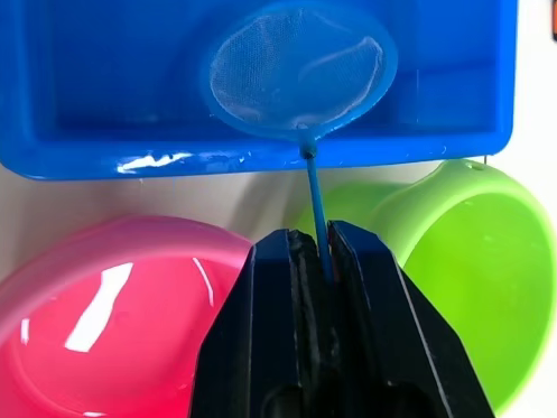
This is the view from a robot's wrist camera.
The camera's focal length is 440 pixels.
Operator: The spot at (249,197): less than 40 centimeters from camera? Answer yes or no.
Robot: Yes
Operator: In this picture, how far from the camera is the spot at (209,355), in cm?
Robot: 6.3
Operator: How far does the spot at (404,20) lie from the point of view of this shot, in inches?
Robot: 8.8
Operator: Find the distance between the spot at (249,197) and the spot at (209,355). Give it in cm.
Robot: 15.4
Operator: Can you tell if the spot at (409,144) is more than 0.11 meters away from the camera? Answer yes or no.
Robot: Yes
